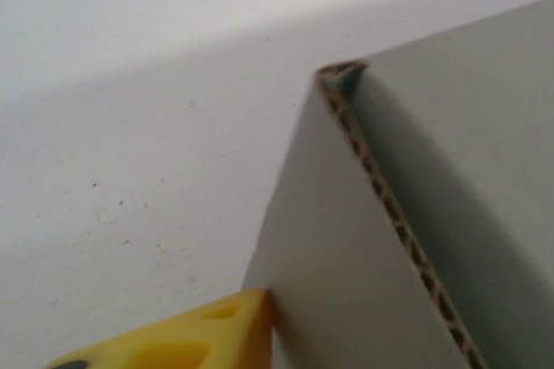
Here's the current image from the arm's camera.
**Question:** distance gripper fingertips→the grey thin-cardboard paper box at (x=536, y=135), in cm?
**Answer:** Estimated at 5.3 cm.

